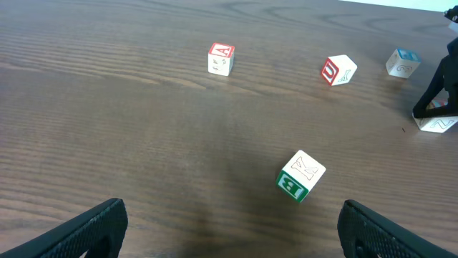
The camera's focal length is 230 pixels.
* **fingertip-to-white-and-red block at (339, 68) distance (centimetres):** 28.4
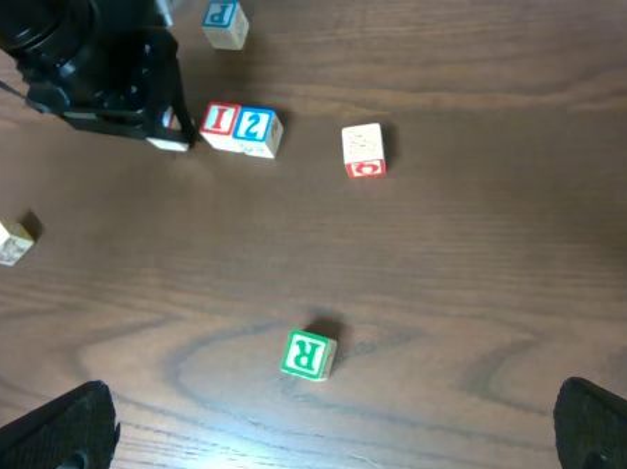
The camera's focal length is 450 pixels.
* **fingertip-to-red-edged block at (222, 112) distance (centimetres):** 33.0
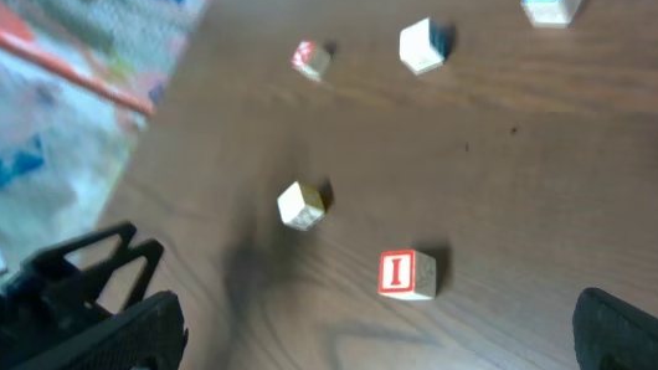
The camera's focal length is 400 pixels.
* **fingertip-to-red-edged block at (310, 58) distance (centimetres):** 41.6
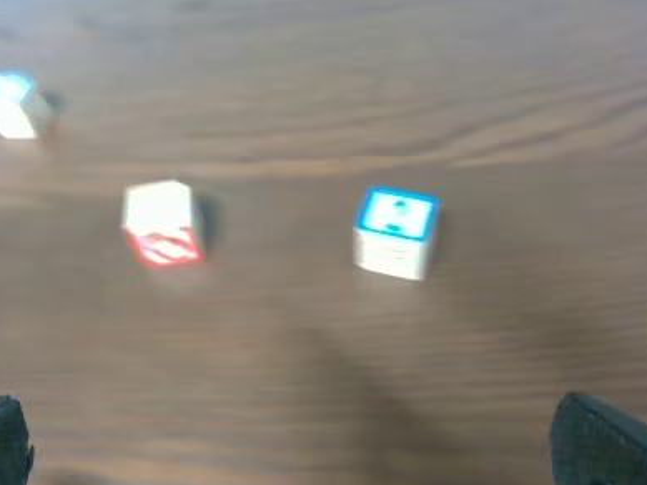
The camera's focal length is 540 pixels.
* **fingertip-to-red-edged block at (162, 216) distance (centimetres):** 19.6
